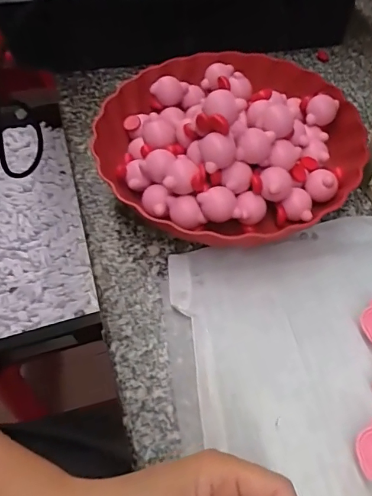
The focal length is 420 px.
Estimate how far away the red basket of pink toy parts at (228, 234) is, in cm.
37.8
